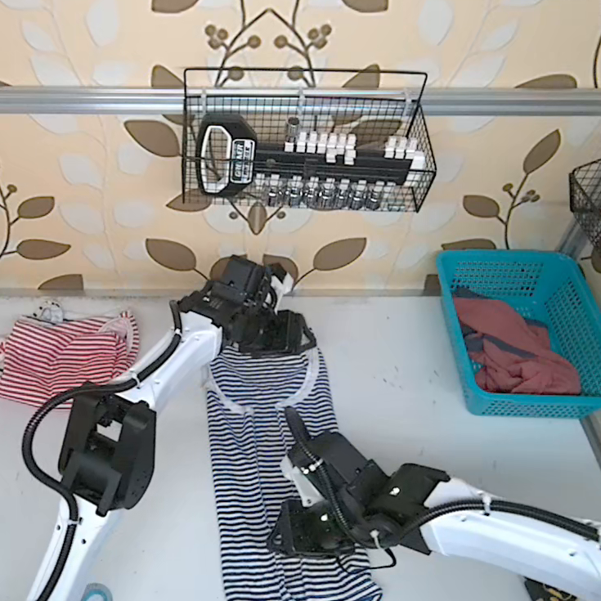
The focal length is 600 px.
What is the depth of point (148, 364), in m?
0.699
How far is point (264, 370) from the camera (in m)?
1.114
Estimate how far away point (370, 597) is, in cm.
83.0
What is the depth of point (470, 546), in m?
0.551
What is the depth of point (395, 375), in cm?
110.3
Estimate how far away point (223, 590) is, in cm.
85.6
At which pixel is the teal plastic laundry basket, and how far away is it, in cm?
(535, 338), 113.3 cm
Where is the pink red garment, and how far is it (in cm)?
(500, 369), 105.8 cm
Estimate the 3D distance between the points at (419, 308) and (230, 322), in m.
0.566
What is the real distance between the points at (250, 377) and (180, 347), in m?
0.390
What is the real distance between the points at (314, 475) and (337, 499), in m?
0.037
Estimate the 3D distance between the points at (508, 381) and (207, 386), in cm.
52.6
